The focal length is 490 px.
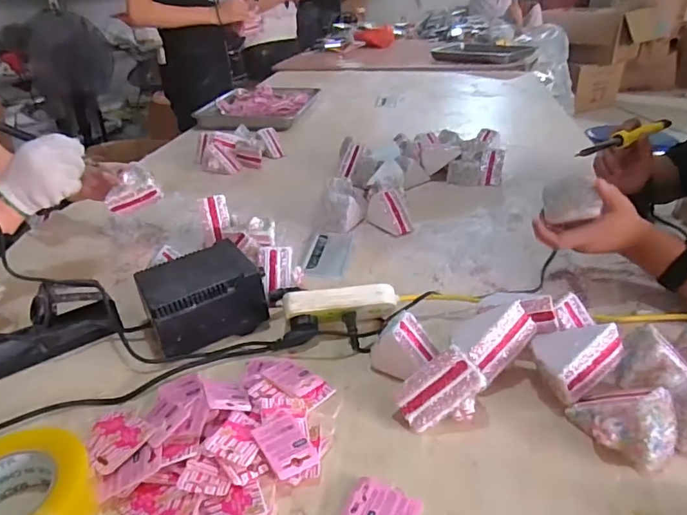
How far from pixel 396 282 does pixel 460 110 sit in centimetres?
140.0

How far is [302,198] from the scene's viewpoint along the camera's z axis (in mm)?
1093

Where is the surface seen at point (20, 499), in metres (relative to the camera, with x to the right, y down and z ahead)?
(-0.312, 0.233, 0.466)

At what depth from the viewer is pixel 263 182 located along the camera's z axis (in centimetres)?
119.4

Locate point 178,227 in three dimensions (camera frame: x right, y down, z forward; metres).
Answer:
(-0.330, -0.060, 0.969)

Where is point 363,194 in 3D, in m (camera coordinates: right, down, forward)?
(0.044, -0.140, 1.095)

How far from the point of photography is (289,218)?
986 mm

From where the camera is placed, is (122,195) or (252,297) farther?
(122,195)

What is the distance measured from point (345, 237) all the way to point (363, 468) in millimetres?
500

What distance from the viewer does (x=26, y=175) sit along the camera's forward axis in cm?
70.5

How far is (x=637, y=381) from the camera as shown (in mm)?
549

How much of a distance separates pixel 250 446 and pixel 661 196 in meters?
1.070

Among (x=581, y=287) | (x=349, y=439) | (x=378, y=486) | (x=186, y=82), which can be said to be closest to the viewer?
(x=378, y=486)

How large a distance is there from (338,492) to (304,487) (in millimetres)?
32

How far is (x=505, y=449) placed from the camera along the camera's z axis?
49.9 cm

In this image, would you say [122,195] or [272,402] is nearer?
[272,402]

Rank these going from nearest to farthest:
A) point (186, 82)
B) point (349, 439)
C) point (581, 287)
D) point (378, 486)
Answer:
point (378, 486) → point (349, 439) → point (581, 287) → point (186, 82)

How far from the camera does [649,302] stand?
2.393 ft

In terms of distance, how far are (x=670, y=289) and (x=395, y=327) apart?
415mm

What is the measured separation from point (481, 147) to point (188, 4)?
4.083 ft

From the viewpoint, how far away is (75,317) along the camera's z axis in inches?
26.42

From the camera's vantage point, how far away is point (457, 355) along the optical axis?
51.2 centimetres
